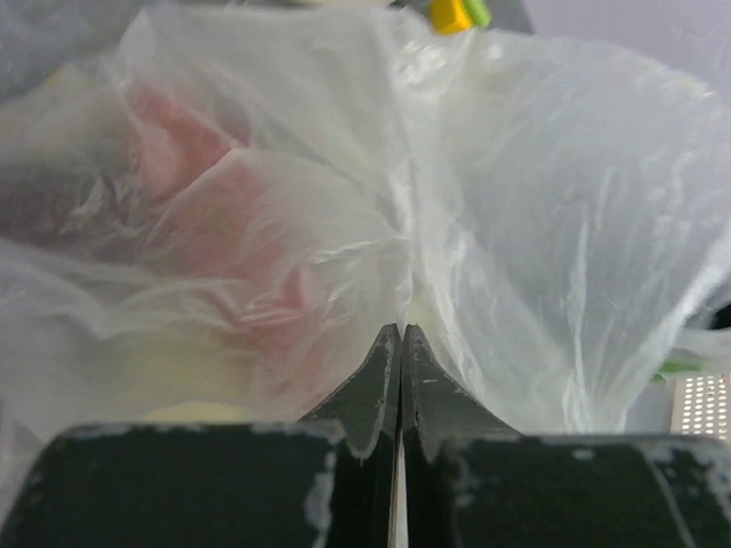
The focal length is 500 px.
- Compare the point at <362, 420> with the point at <586, 166>: which one is closer to the camera?
- The point at <362, 420>
- Depth estimate for the point at <522, 301>, please. (in mm)
- ~179mm
- Is it the case that the point at <22, 399> is closer to the camera than the point at <177, 207>? Yes or no?
- Yes
- Are the camera and the point at <185, 210> separated by more than 500mm? Yes or no?
- No
- Estimate the distance that separates the point at <586, 166> and the point at <272, 320>. (in mm)
- ~134mm
- What's the length of the vector from the point at <185, 210> to the point at <177, 207> (mm)?
- ~3mm
